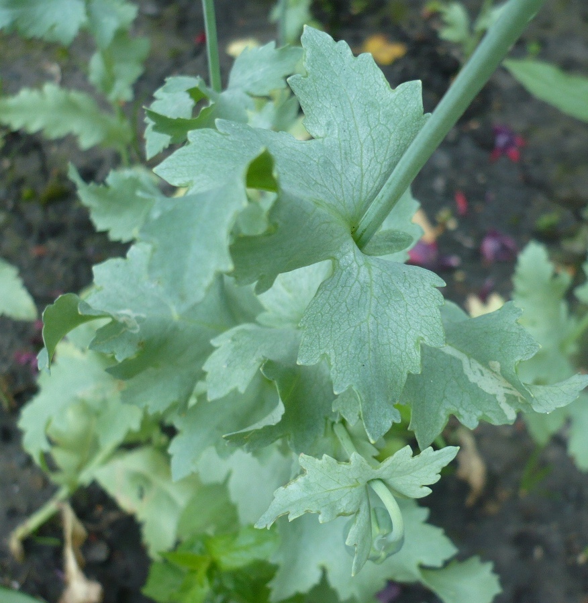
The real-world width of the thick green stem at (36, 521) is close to 0.01 metres.
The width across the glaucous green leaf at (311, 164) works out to 0.09 metres.
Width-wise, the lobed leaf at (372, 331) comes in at 0.07 metres.
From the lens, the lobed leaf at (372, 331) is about 0.33 metres away.
